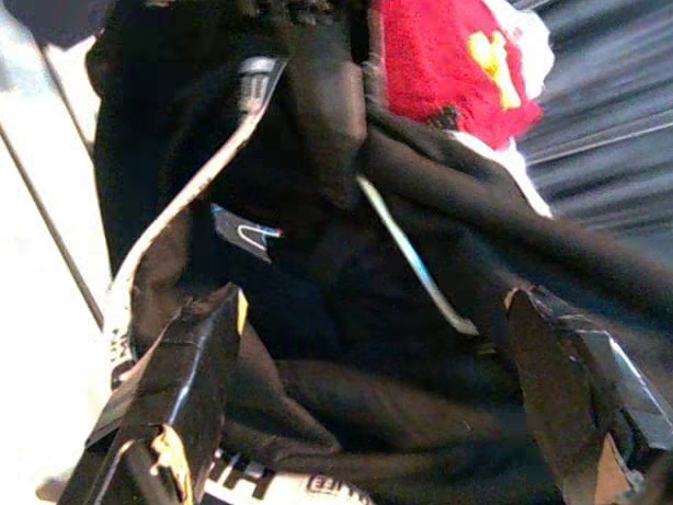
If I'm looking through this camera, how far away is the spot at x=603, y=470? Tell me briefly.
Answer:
Along the camera's viewing axis, the spot at x=603, y=470 is 6.9 centimeters out.
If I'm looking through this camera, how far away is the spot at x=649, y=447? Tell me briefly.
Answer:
Along the camera's viewing axis, the spot at x=649, y=447 is 6.2 centimeters out.
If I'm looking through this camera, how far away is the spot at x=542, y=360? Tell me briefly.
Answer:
Along the camera's viewing axis, the spot at x=542, y=360 is 8.8 centimeters out.
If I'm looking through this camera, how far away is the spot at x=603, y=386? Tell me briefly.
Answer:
Along the camera's viewing axis, the spot at x=603, y=386 is 7.0 centimeters out.
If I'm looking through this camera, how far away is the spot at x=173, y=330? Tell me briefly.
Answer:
Along the camera's viewing axis, the spot at x=173, y=330 is 8.4 centimeters out.
